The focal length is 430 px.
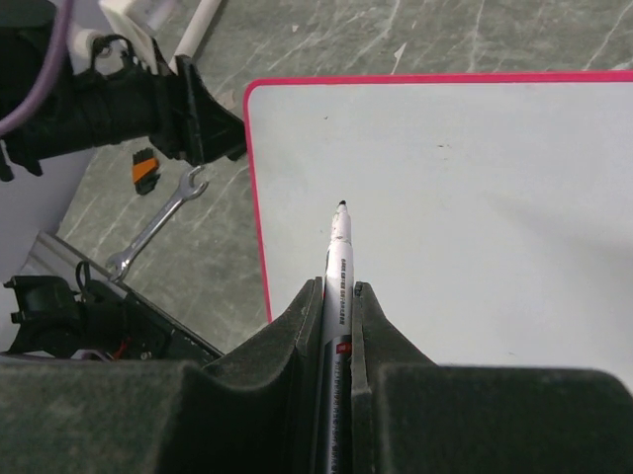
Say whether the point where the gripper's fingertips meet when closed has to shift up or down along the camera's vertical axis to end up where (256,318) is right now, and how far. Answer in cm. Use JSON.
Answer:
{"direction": "down", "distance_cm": 8.0}

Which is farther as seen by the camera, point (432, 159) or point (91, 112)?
point (91, 112)

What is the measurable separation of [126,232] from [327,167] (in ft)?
1.467

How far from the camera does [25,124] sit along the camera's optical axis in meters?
0.345

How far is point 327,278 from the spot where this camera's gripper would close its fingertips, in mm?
10

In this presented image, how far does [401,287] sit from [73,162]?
69.0 cm

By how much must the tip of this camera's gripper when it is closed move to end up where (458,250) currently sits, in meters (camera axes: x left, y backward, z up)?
(-0.092, -0.148, 0.009)

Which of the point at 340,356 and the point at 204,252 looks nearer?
the point at 340,356

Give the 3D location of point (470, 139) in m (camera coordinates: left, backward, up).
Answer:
(-0.101, -0.272, 0.064)

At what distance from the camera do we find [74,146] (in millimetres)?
377

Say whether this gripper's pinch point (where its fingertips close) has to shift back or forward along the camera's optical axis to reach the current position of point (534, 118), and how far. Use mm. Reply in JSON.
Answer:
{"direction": "forward", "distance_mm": 92}

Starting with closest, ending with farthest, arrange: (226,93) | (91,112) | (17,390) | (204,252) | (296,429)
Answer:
(17,390)
(296,429)
(91,112)
(204,252)
(226,93)

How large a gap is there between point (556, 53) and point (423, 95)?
0.743 feet

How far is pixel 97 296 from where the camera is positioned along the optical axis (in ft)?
2.193

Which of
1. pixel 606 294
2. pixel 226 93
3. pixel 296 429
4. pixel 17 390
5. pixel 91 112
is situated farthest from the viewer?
pixel 226 93

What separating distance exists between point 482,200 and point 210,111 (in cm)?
27.0

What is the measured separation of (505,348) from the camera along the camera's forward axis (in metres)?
0.297

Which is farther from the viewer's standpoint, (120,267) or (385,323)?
(120,267)

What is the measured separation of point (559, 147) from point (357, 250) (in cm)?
17.2

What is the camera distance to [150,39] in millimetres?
369

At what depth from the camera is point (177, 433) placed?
41 mm

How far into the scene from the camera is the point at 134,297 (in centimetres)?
63.7

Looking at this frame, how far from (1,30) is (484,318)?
38.0 centimetres

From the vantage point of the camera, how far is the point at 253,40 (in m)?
0.640

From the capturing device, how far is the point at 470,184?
0.279 m

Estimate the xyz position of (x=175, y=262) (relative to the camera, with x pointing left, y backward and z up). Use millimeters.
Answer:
(194, -616, -35)

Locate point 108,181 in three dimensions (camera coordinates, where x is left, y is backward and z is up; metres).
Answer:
(0.342, -0.741, 0.092)
